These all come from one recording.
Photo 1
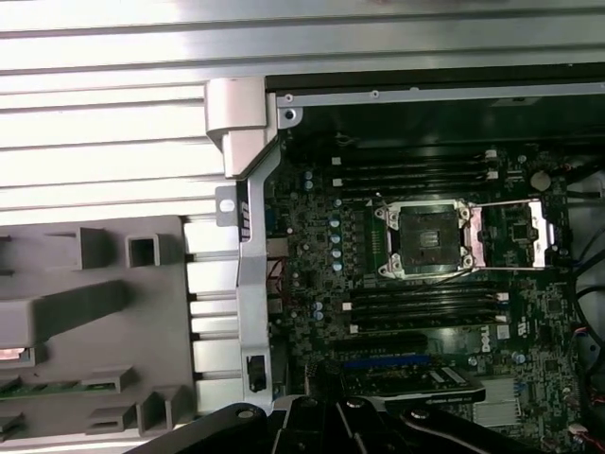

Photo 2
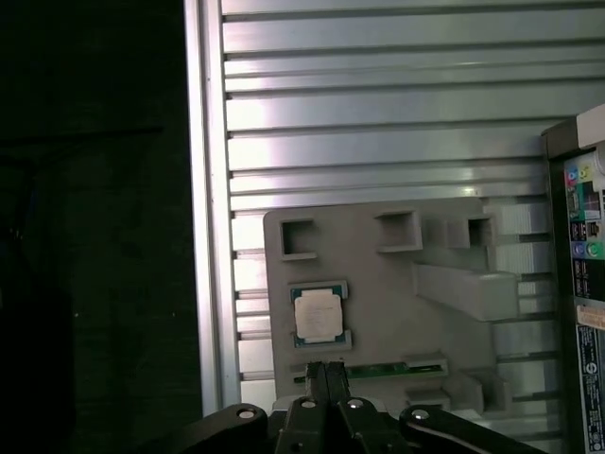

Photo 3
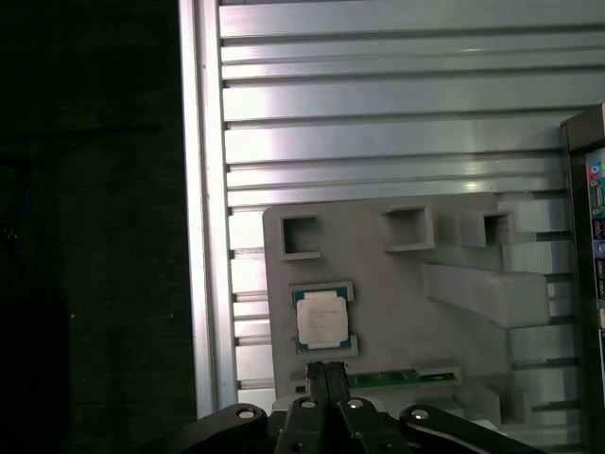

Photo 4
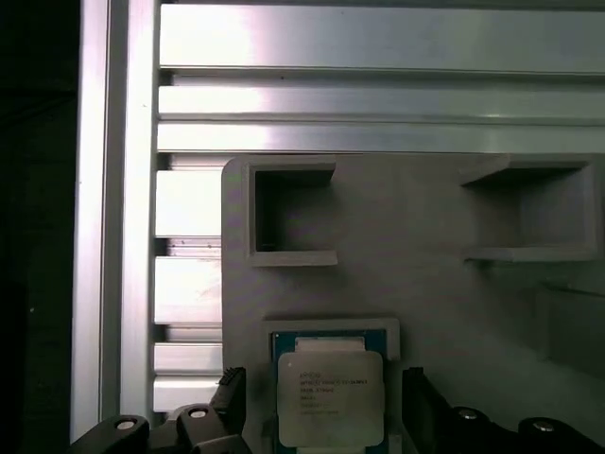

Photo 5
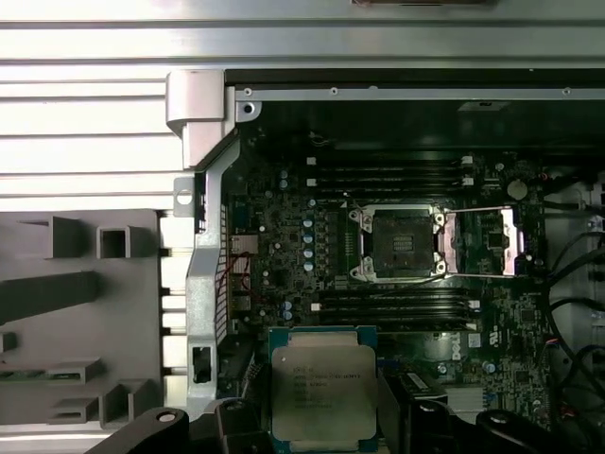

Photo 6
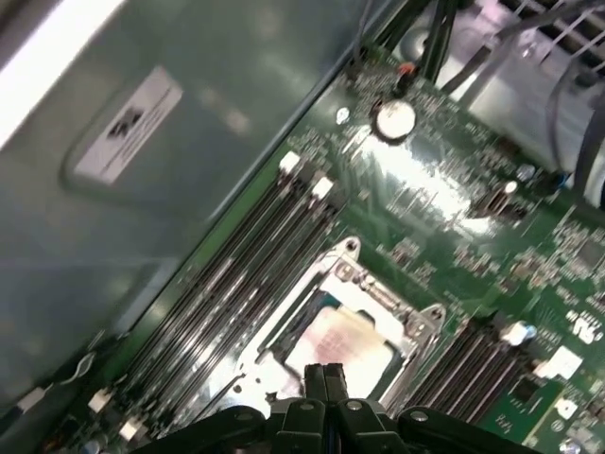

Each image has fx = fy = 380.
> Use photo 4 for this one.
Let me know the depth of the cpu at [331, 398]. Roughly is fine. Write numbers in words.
Six inches.
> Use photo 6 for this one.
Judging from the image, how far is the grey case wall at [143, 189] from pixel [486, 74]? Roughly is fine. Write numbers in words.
Eight inches.
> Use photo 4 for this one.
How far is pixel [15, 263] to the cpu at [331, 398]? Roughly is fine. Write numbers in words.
Forty-six inches.
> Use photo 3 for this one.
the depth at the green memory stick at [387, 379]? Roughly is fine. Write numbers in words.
Thirteen inches.
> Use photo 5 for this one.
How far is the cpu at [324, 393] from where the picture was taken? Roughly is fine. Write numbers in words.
Six inches.
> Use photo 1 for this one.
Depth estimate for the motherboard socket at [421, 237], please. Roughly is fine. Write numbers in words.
Fourteen inches.
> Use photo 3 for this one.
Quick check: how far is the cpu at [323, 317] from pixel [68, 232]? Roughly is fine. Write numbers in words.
Forty-five inches.
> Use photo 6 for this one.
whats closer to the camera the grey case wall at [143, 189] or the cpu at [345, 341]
The grey case wall.
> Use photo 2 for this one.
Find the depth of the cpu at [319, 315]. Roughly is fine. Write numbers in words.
Fourteen inches.
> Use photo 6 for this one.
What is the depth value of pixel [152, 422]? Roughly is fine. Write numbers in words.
Seven inches.
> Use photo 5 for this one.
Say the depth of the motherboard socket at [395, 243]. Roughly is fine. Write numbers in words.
Fourteen inches.
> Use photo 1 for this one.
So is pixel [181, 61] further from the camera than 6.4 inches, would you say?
Yes.
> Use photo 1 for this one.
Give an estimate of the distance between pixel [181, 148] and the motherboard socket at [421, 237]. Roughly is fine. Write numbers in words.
Ten inches.
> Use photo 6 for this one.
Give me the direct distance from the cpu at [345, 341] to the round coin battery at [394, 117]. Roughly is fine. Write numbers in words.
Five inches.
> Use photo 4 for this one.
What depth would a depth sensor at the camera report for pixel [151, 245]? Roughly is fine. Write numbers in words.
Seven inches.
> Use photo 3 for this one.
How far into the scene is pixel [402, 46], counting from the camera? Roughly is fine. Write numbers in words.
Fourteen inches.
